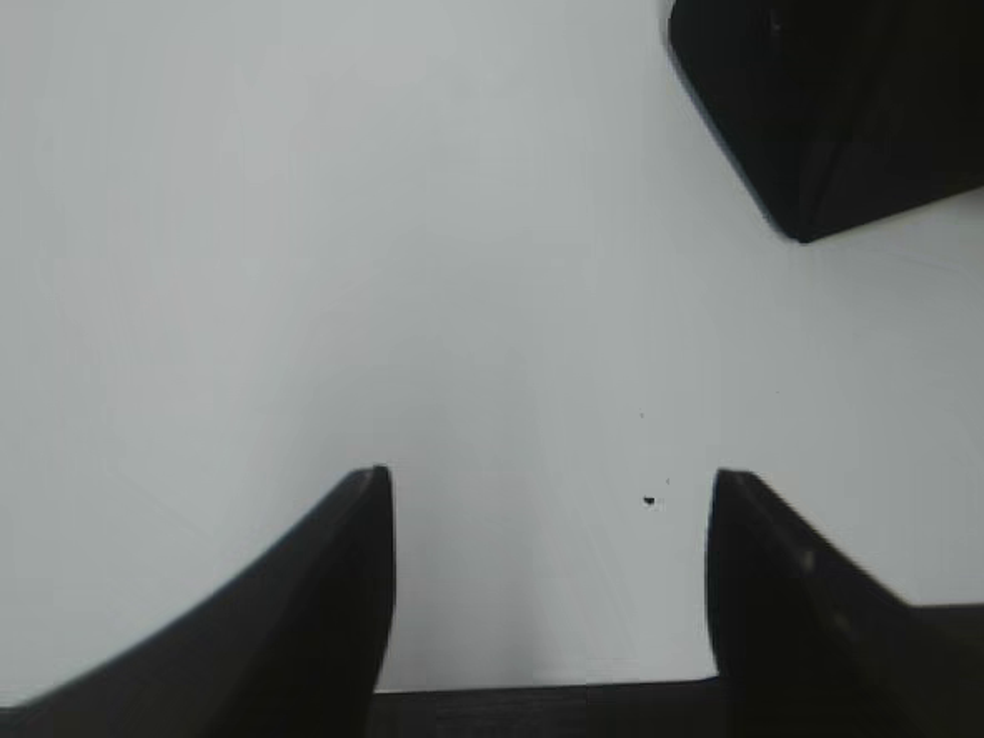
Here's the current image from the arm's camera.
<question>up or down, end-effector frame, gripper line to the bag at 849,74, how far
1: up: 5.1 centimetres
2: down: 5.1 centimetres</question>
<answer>1</answer>
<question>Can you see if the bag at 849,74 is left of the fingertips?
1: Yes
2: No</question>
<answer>2</answer>
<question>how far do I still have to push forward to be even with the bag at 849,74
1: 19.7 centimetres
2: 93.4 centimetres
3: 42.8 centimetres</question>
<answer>1</answer>
